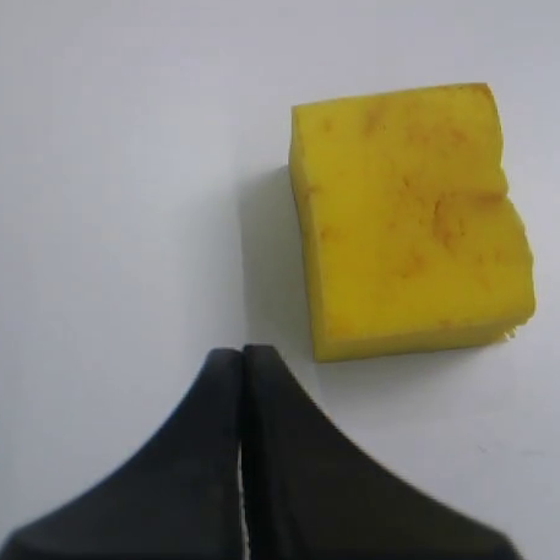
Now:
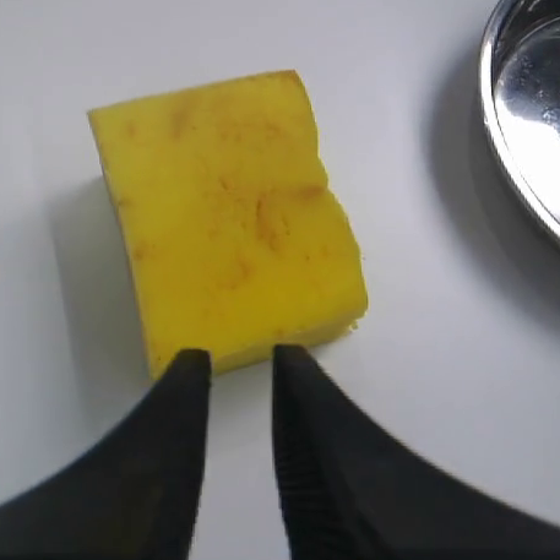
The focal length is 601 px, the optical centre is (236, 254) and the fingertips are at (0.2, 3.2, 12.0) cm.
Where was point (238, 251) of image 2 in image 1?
[413, 245]
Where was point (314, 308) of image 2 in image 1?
[481, 305]
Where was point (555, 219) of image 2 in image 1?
out of view
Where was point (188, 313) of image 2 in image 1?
[362, 293]
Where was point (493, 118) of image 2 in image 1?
out of view
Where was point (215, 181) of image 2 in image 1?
[399, 178]
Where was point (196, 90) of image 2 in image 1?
[390, 95]
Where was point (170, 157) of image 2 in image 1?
[360, 153]
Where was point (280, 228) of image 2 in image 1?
[455, 229]
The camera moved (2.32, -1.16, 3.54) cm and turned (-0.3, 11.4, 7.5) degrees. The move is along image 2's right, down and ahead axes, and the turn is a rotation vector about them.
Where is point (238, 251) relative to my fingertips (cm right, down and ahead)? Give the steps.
Match in image 1: (413, 245)
Lens distortion: small
With the camera's turn undone = (413, 245) rotated by (0.3, -11.4, -7.5) degrees = (286, 228)
Disparity in x = 286 - 238 = 48 px
Pixels from centre = 286 - 236 = 50 px
Depth = (focal length · move right - pixels from centre · move ahead) / disparity = (601 · 2.32 - 50 · 3.54) / 48 = (1394.32 - 177) / 48 = 1217.32 / 48 = 25.4 cm
Right of the camera = (x - centre x) · depth / focal length = (238 - 236) · 25.4 / 601 = 0.1 cm
Down from the camera = (y - centre y) · depth / focal length = (251 - 254) · 25.4 / 601 = -0.1 cm
Offset = (right, down, depth) - fingertips = (0.1, -0.1, 25.4) - (0.2, 3.2, 12.0) = (-0.1, -3.3, 13.4) cm
Is that point where the fingertips would close? no
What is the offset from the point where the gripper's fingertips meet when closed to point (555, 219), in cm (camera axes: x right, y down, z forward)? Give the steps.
Match in image 1: out of view, so can't triangulate
Estimated depth ≈ 30.7 cm
Right of the camera ≈ 16.1 cm
Down from the camera ≈ -1.8 cm
Offset = (right, down, depth) - fingertips = (16.1, -1.8, 30.7) - (0.2, 3.2, 12.0) = (15.9, -5.0, 18.7) cm
Is that point where the fingertips would close? no
